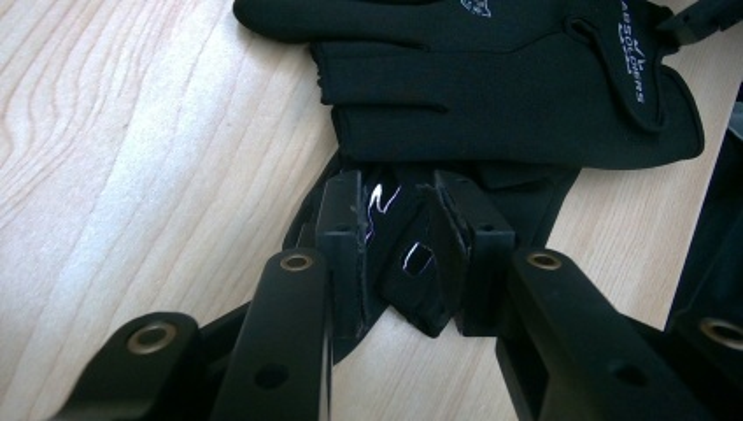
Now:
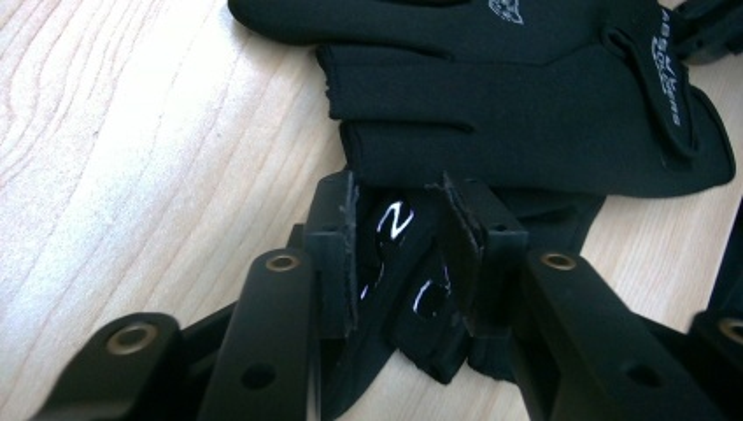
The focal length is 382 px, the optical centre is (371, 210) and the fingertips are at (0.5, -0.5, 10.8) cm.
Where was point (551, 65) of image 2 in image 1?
[517, 52]
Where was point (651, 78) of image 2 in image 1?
[613, 61]
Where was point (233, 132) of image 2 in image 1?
[241, 121]
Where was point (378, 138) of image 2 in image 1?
[364, 119]
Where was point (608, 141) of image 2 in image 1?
[574, 116]
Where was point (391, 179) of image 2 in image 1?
[377, 155]
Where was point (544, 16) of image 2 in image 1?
[510, 10]
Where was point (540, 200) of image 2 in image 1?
[514, 172]
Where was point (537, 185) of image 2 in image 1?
[508, 155]
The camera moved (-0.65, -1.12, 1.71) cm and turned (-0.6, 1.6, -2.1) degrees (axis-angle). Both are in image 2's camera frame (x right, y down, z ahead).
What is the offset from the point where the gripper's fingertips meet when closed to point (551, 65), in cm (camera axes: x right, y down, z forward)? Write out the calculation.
Match in image 1: (517, 52)
Lens distortion: small
Without the rotation = (517, 52) rotated by (0.6, -1.6, 2.1) degrees = (511, 54)
Shift in x = 511 - 551 = -40 px
Pixels from centre = 511 - 371 = 140 px
Depth = (focal length × move right - pixels from centre × move ahead) / shift = (382 × (-0.65) - 140 × 1.71) / (-40) = (-248.3 - 239.4) / (-40) = -487.7 / (-40) = 12.2 cm
Right of the camera = (x - centre x) × depth / focal length = (551 - 371) × 12.2 / 382 = 5.7 cm
Down from the camera = (y - centre y) × depth / focal length = (65 - 210) × 12.2 / 382 = -4.6 cm
From the fingertips = (right, down, depth) - fingertips = (5.7, -4.6, 12.2) - (0.5, -0.5, 10.8) = (5.2, -4.1, 1.4) cm
Between the fingers? no
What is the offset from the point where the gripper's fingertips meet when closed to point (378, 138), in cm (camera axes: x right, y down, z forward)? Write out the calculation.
Match in image 1: (364, 119)
Lens distortion: small
Without the rotation = (364, 119) rotated by (0.6, -1.6, 2.1) degrees = (357, 114)
Shift in y = 114 - 138 = -24 px
Pixels from centre = 114 - 210 = -96 px
Depth = (focal length × move down - pixels from centre × move ahead) / shift = (382 × (-1.12) - (-96) × 1.71) / (-24) = (-427.84 - (-164.16)) / (-24) = -263.68 / (-24) = 11.0 cm
Right of the camera = (x - centre x) × depth / focal length = (378 - 371) × 11.0 / 382 = 0.2 cm
Down from the camera = (y - centre y) × depth / focal length = (138 - 210) × 11.0 / 382 = -2.1 cm
From the fingertips = (right, down, depth) - fingertips = (0.2, -2.1, 11.0) - (0.5, -0.5, 10.8) = (-0.3, -1.6, 0.2) cm
Between the fingers? maybe
